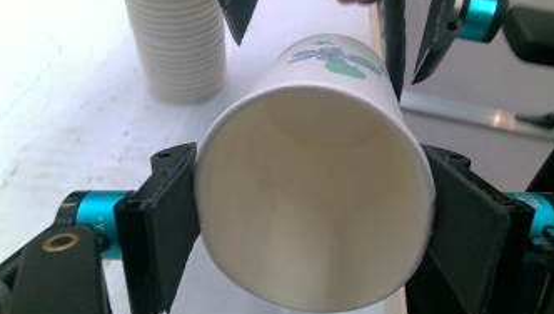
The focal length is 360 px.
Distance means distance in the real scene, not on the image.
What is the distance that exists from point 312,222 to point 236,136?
41mm

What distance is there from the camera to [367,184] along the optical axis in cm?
13.3

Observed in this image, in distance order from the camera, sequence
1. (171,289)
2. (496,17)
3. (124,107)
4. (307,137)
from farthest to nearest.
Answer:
(124,107) > (307,137) > (496,17) > (171,289)

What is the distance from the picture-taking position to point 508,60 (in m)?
1.404

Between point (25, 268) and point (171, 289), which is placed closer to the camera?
point (25, 268)

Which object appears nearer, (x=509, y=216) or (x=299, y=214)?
(x=509, y=216)

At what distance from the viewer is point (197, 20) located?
260 millimetres

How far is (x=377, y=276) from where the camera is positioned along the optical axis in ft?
0.316

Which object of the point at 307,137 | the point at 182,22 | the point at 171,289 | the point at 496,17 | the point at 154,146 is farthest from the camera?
the point at 154,146

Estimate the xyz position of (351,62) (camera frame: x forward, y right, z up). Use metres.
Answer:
(0.100, 0.020, 0.026)

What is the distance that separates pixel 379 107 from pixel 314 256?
0.055 metres

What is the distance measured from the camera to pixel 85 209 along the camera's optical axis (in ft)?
0.266

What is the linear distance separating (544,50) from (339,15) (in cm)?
20.8

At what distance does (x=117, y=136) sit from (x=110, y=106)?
37 mm

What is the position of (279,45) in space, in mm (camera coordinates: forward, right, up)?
(378, 3, 115)

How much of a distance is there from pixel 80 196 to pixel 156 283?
29 millimetres

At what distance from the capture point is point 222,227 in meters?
0.103

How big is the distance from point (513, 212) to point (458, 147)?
113.5 cm

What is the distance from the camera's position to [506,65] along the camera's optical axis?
4.531 ft

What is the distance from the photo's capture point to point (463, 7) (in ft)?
0.414

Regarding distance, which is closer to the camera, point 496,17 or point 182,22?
point 496,17

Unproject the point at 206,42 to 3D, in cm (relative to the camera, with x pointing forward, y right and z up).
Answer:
(27.6, -5.4, 8.7)

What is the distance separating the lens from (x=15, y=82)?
1.038 ft
